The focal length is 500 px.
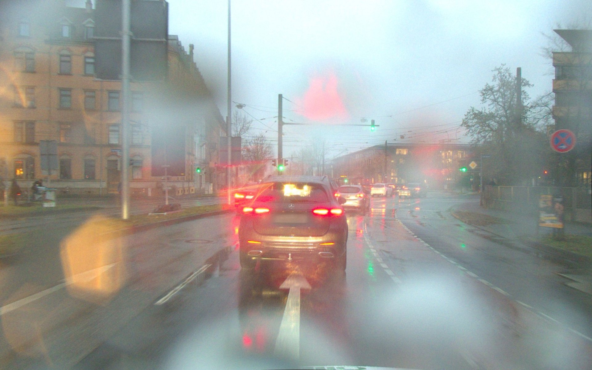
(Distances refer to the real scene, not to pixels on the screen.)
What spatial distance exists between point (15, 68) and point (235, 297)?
52317 mm

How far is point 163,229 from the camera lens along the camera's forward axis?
50.2 feet

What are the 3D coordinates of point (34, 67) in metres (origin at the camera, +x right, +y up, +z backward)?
(-26.75, 10.94, -50.03)

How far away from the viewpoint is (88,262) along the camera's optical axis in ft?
30.1

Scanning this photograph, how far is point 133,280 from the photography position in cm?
769

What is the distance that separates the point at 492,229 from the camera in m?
18.0

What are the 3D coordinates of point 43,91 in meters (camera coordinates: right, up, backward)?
(-26.13, 8.75, -50.66)

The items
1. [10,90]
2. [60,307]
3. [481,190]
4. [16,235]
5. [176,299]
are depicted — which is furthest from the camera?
[10,90]

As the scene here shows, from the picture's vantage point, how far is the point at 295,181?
25.3 feet

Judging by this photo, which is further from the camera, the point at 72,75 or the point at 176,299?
the point at 72,75

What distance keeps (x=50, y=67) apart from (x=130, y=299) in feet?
169

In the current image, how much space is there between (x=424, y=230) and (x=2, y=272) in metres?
12.9

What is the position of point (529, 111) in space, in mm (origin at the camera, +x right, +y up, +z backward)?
(6280, 1857, -13680)

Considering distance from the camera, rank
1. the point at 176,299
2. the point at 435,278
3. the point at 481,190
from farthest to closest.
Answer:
the point at 481,190
the point at 435,278
the point at 176,299

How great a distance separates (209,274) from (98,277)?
5.98ft

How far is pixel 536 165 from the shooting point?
45.0 ft

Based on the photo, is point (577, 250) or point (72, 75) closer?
point (577, 250)

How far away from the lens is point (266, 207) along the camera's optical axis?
25.2 ft

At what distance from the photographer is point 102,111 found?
52120 mm

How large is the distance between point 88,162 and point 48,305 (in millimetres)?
49575

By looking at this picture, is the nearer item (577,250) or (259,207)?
(259,207)

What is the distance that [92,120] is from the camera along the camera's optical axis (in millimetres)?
51875

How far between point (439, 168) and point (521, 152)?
22704mm
